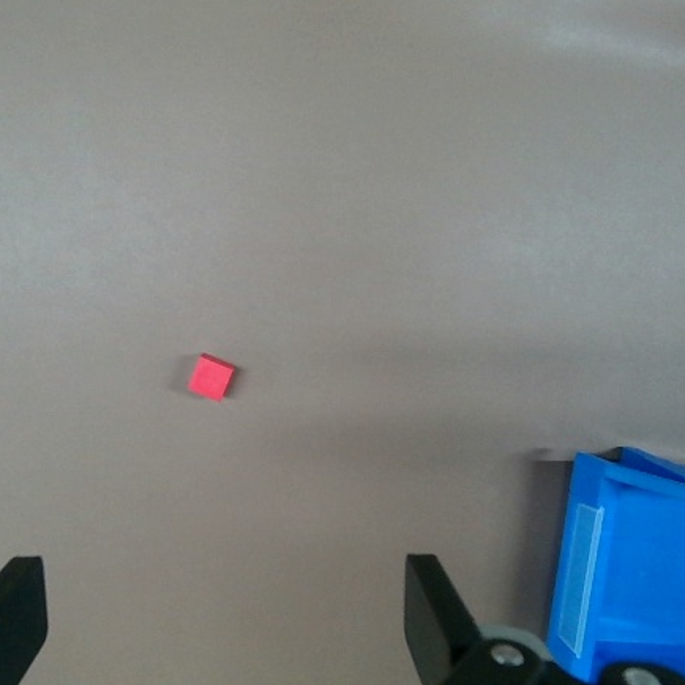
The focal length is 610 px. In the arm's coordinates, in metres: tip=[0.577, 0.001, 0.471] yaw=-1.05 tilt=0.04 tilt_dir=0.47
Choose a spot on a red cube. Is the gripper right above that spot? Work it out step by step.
Red cube: at (213, 374)
Where the gripper would land: (255, 401)
Error right in the image ~ -0.040 m
Error up in the image ~ 0.031 m
Image right, in the arm's axes = (cos(yaw), sin(yaw)) = (cos(-1.05), sin(-1.05)) = (0.498, -0.867)
Image up, in the arm's axes = (-sin(yaw), cos(yaw)) = (0.867, 0.498)
Move = error right * image right + error up * image up = -0.040 * (0.498, -0.867) + 0.031 * (0.867, 0.498) = (0.007, 0.050) m
New position = tip + move = (0.577, 0.001) + (0.007, 0.050) = (0.584, 0.051) m
Length of the move = sqrt(0.007**2 + 0.050**2) = 0.050 m
Lined up (within 0.02 m)? 0.050 >= 0.02, so no
